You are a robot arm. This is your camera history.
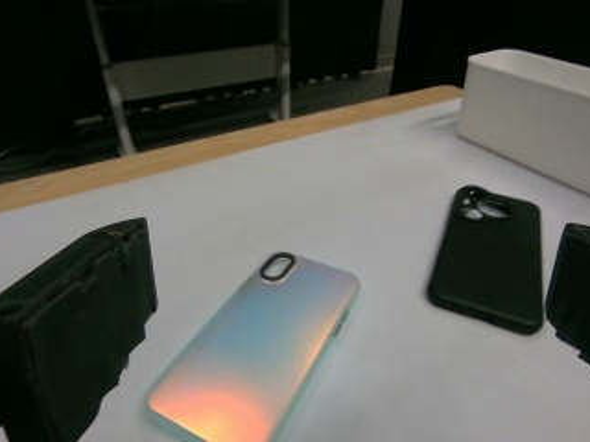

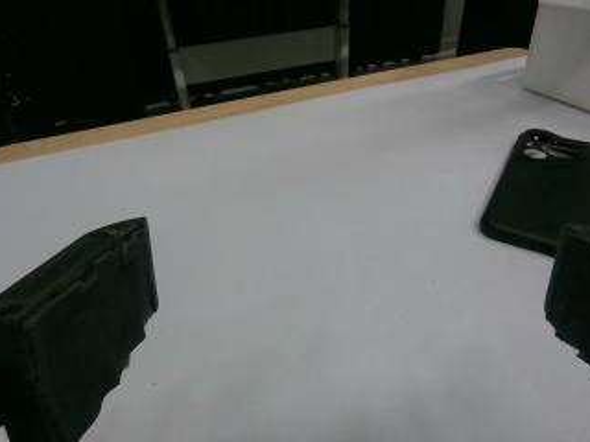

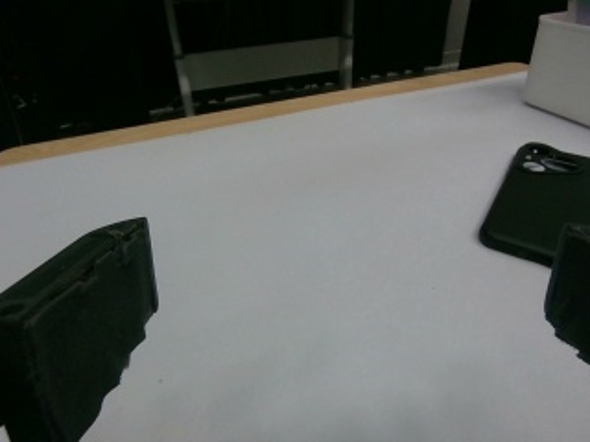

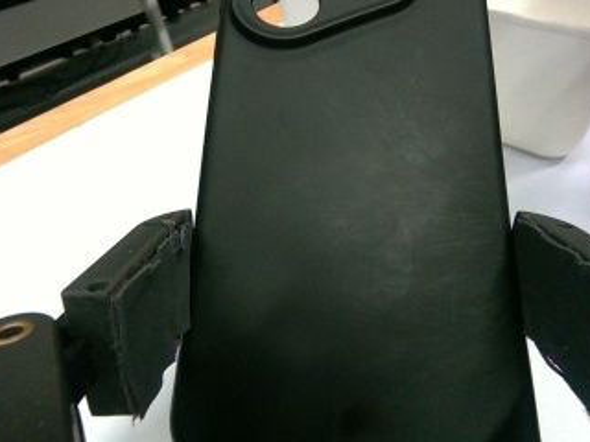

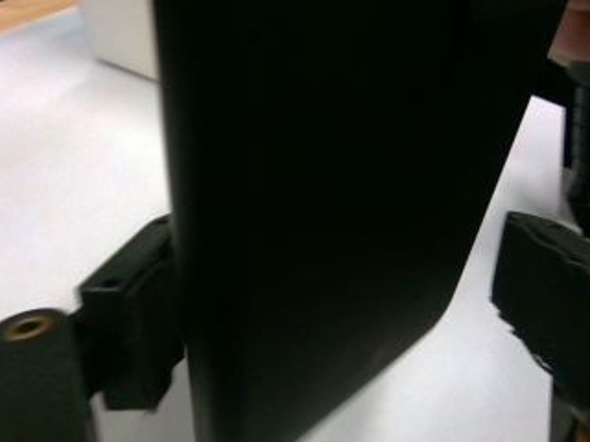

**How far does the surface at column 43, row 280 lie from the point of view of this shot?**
Close to 21.0 centimetres.

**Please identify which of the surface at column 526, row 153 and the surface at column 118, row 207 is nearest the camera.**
The surface at column 118, row 207, by the look of it.

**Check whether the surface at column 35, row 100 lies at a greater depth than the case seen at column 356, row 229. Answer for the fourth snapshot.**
yes

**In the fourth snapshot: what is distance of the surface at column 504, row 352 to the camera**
Approximately 7.6 centimetres.

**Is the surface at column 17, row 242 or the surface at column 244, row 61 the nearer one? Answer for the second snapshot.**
That's the surface at column 17, row 242.

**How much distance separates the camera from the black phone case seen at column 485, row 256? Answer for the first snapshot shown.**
Roughly 30.3 centimetres from the viewpoint.

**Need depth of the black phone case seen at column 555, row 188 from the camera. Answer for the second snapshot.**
Around 27.7 centimetres.

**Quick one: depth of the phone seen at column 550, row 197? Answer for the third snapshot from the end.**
28.9 centimetres from the camera.

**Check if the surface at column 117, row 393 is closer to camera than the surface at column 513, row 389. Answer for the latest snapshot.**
yes

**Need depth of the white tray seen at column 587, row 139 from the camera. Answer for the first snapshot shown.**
Around 36.9 centimetres.

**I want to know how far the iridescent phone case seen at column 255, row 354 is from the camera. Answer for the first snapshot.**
About 23.8 centimetres.

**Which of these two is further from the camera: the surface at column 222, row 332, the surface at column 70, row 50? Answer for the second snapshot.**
The surface at column 70, row 50, I'd say.

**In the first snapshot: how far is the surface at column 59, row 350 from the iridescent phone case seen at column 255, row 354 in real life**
18.6 centimetres

